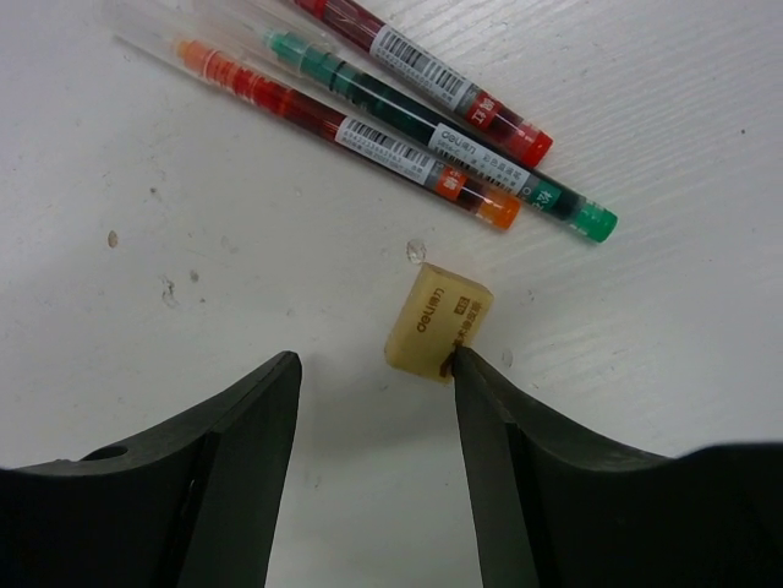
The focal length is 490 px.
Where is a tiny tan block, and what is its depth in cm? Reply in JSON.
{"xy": [447, 306], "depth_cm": 14.8}
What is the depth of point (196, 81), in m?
0.15
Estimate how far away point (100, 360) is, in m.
0.18
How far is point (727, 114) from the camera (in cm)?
13.3
